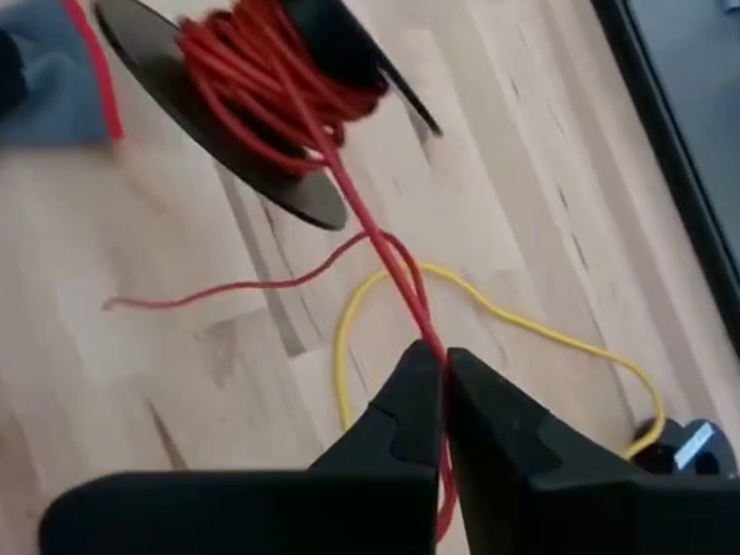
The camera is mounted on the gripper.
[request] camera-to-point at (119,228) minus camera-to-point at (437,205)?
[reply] -7.1 cm
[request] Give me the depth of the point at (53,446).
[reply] 22.6 cm
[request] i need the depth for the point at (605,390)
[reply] 34.7 cm
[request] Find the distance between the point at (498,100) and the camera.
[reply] 36.2 cm
